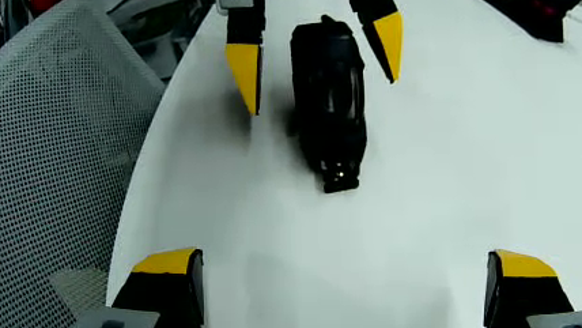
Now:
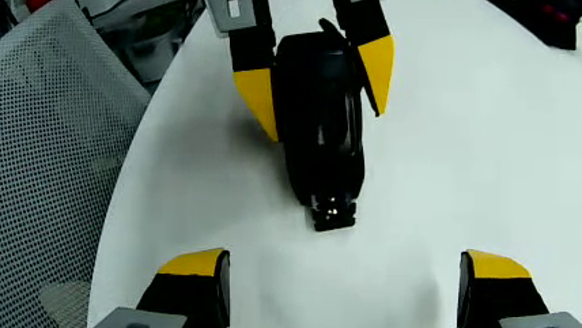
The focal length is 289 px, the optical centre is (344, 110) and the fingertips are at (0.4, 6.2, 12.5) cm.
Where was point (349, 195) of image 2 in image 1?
[353, 162]
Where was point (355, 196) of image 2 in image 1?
[358, 162]
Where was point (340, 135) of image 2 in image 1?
[347, 105]
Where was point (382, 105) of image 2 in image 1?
[396, 71]
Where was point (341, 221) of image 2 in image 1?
[347, 182]
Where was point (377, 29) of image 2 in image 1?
[387, 7]
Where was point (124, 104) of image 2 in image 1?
[138, 96]
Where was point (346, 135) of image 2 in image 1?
[351, 105]
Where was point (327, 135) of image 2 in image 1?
[336, 103]
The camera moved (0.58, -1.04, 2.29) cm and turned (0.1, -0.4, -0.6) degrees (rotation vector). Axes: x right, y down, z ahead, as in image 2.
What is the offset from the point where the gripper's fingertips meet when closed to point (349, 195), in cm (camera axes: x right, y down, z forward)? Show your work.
Match in image 1: (353, 162)
Lens distortion: too large to triangulate
Estimated depth ≈ 15.9 cm
Right of the camera = (x - centre x) · depth / focal length = (349 - 344) · 15.9 / 289 = 0.3 cm
Down from the camera = (y - centre y) · depth / focal length = (195 - 110) · 15.9 / 289 = 4.7 cm
From the fingertips = (right, down, depth) - fingertips = (0.3, 4.7, 15.9) - (0.4, 6.2, 12.5) = (-0.1, -1.5, 3.4) cm
Between the fingers? no
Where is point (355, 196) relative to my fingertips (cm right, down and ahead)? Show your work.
Match in image 1: (358, 162)
Lens distortion: too large to triangulate
Estimated depth ≈ 16.3 cm
Right of the camera ≈ 0.7 cm
Down from the camera ≈ 5.0 cm
From the fingertips = (right, down, depth) - fingertips = (0.7, 5.0, 16.3) - (0.4, 6.2, 12.5) = (0.3, -1.2, 3.8) cm
Between the fingers? no
